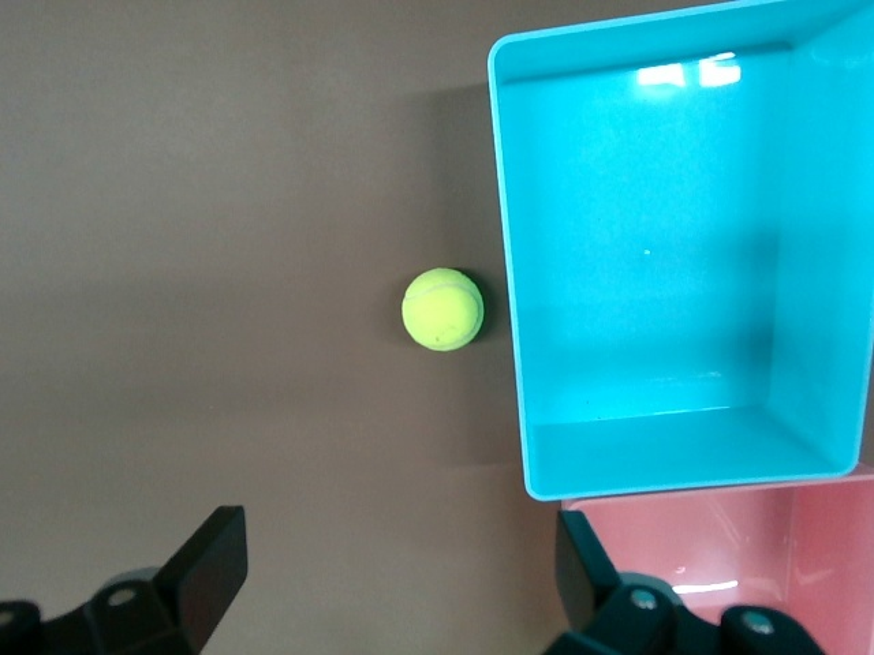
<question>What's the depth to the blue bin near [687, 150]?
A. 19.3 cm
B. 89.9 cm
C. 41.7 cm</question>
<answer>C. 41.7 cm</answer>
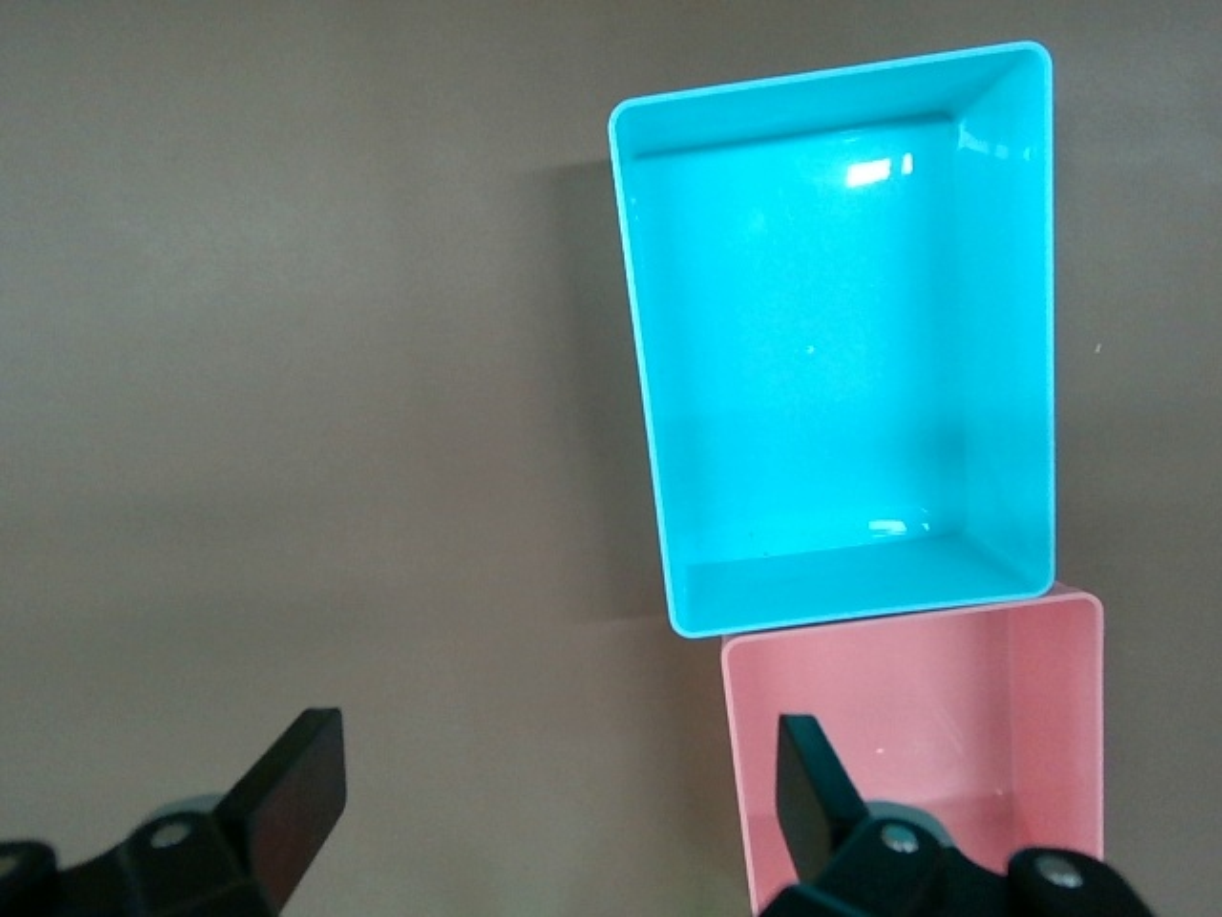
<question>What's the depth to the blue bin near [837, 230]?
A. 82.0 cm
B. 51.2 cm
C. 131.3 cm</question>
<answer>B. 51.2 cm</answer>
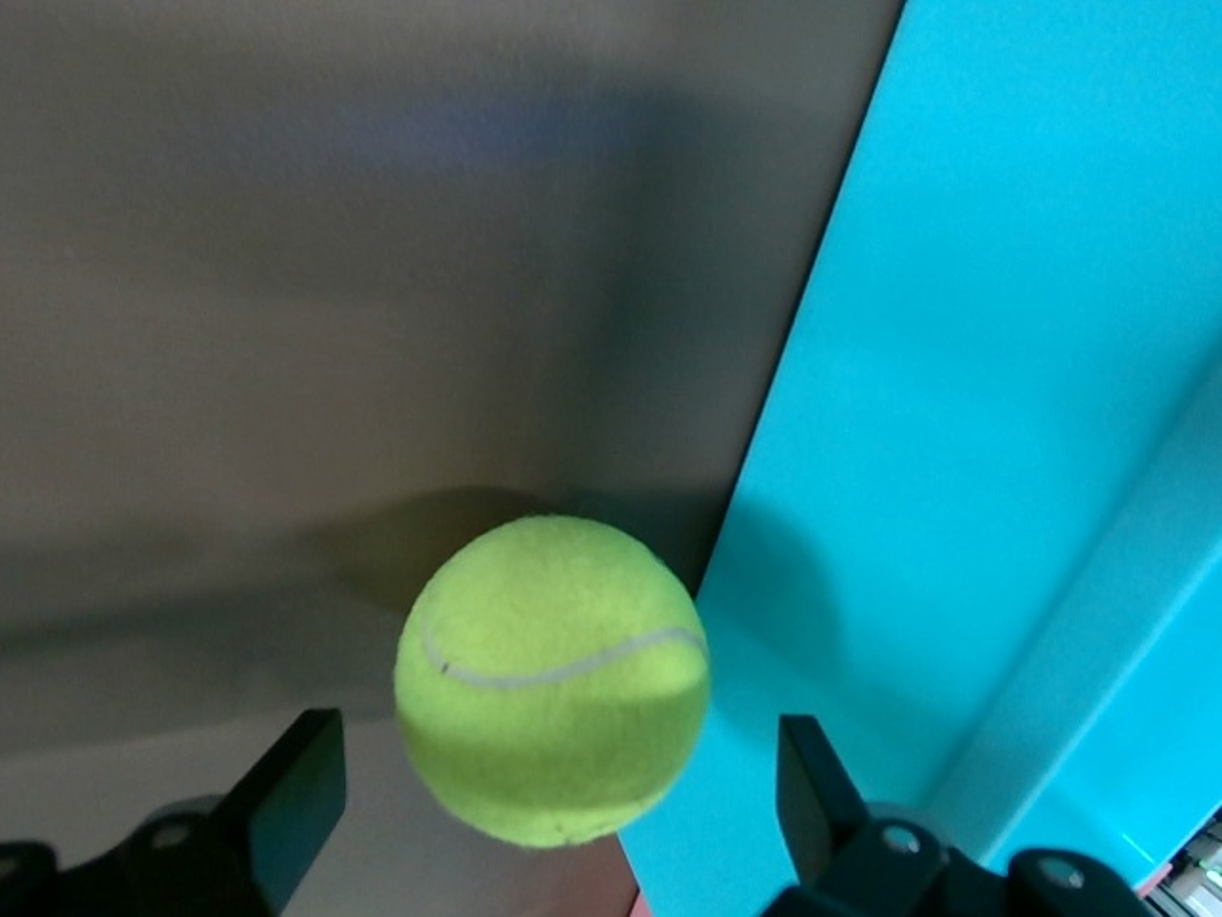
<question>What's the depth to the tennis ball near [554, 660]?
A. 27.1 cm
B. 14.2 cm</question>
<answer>B. 14.2 cm</answer>
